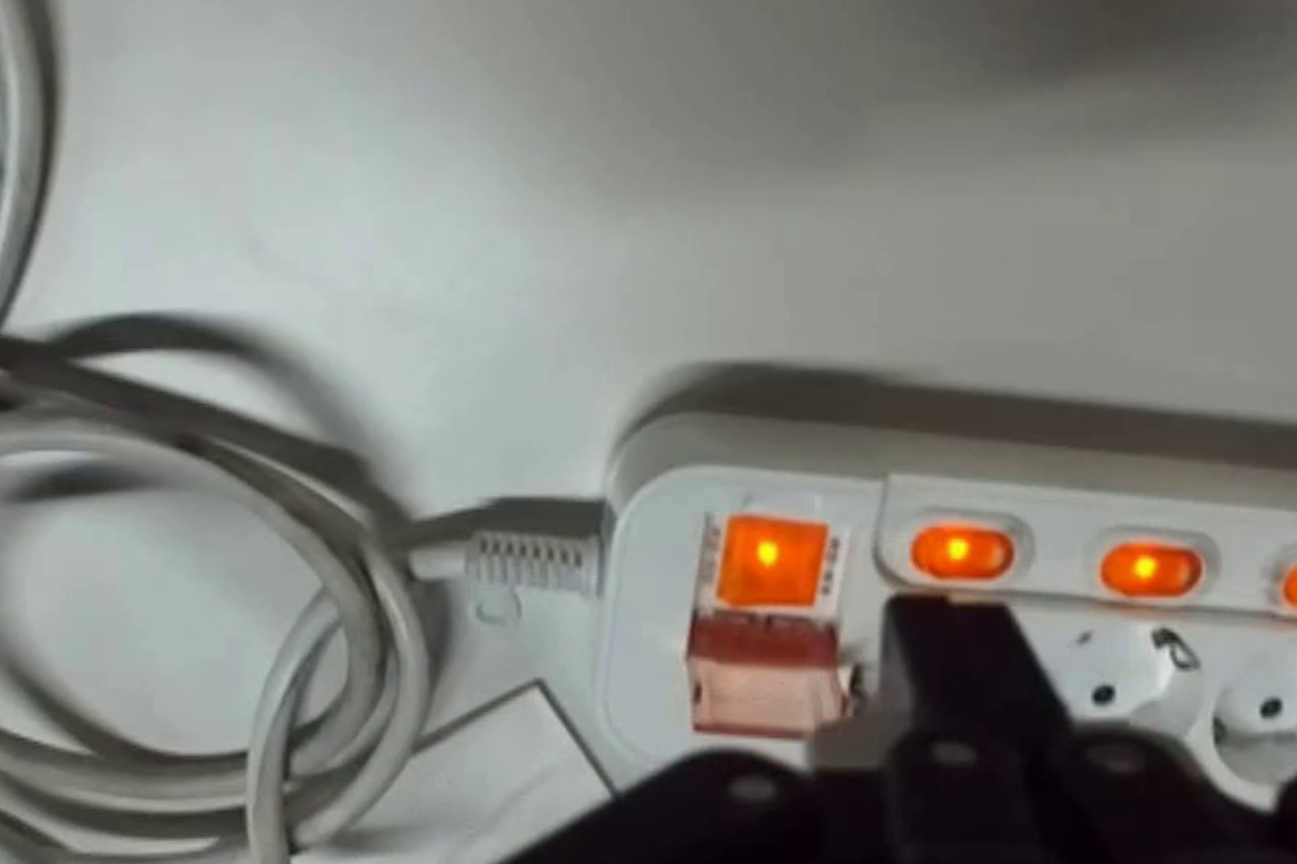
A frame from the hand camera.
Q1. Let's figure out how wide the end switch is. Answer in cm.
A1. ~2.3 centimetres

